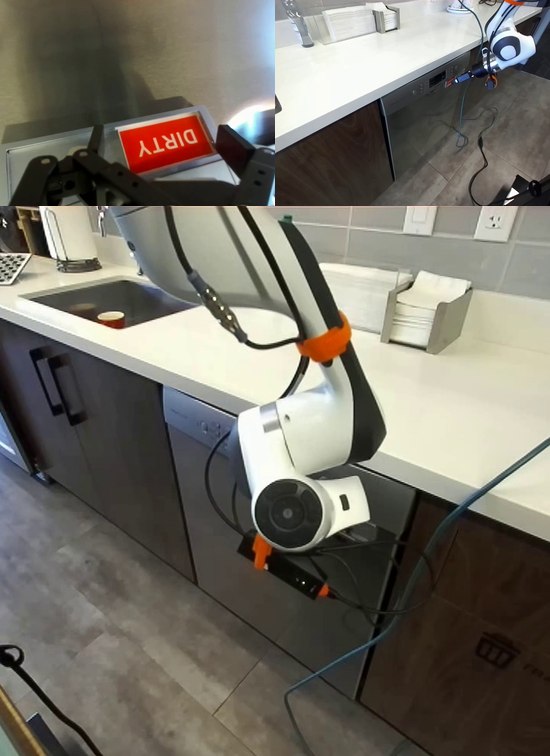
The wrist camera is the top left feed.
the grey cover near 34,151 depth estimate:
5.9 in
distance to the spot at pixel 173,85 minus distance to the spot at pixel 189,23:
-1.9 in
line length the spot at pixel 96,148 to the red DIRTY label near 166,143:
2.9 in
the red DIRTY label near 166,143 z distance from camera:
7.0 in
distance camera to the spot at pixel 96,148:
4.9 in
